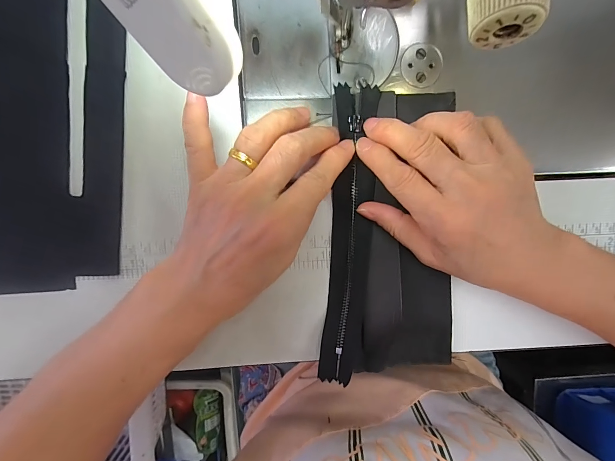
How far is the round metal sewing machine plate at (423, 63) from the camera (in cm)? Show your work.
Edge pixels: (421, 43), (421, 89)
Actual size ≈ 3.0 cm
Size in pixels = 89 - 43 = 46 px
Focal length ≈ 310 px
Distance from the camera = focal length · actual size / size in pixels = 310 · 3.0 / 46 = 20.2 cm
